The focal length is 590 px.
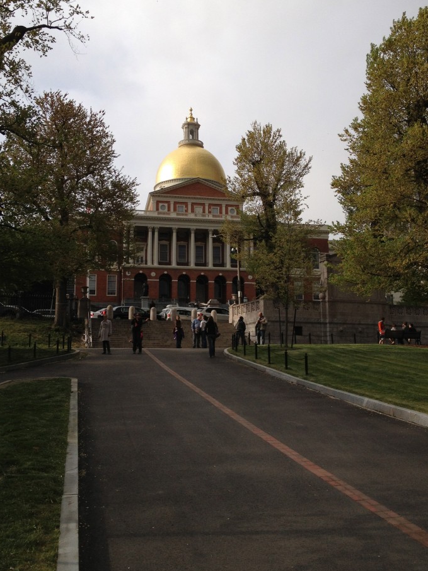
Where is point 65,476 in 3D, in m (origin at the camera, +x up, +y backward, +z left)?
(-2.19, -6.80, 1.70)

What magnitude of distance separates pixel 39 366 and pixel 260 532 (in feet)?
56.3

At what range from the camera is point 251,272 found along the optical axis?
102ft

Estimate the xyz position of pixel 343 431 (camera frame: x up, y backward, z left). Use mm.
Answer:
(-2402, -9733, -2134)

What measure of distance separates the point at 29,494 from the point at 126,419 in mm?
4733

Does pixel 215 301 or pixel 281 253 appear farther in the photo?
pixel 215 301

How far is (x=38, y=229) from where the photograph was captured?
21559mm

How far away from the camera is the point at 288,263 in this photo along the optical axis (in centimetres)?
2656

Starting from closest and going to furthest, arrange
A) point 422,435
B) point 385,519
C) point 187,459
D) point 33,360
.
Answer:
point 385,519, point 187,459, point 422,435, point 33,360

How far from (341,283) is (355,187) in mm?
4590

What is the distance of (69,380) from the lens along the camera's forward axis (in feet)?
50.4

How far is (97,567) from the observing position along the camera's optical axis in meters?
4.64

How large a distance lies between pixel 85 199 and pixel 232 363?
17.4m

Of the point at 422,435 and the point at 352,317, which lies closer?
the point at 422,435

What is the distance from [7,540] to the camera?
4855 millimetres

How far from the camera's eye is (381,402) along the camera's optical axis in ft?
38.6

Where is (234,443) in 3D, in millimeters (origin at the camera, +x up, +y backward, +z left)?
(-2331, -8777, -308)

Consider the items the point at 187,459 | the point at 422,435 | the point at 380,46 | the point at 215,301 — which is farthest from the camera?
the point at 215,301

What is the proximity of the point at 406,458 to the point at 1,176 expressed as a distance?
15.7m

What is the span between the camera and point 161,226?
260 feet

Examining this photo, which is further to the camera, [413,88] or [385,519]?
[413,88]

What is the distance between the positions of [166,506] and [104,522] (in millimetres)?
691

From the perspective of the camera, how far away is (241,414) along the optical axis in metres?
11.2
